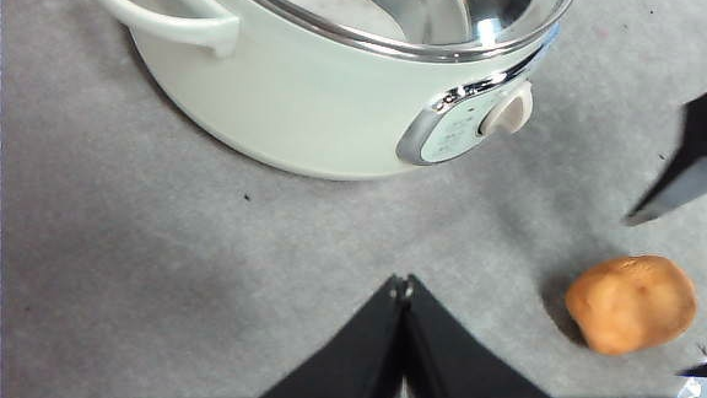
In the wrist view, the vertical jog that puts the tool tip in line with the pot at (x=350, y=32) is 47 mm up.
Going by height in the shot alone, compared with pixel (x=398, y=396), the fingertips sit higher.
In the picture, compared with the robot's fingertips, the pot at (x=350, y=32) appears higher.
